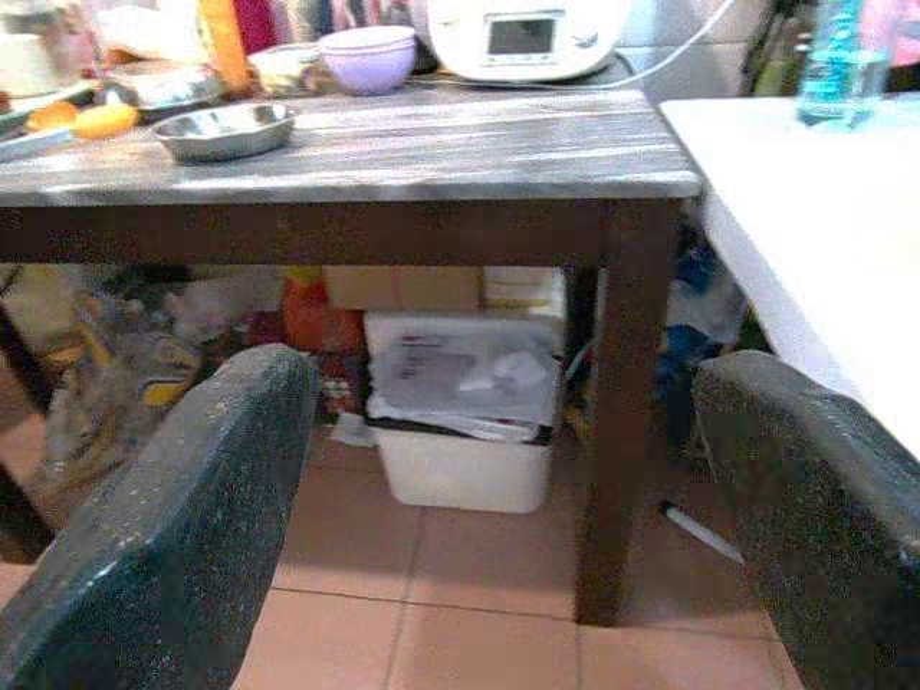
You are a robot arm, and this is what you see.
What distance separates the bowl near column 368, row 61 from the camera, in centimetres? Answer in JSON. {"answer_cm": 81.9}
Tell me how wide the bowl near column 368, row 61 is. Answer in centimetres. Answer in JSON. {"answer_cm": 13.0}
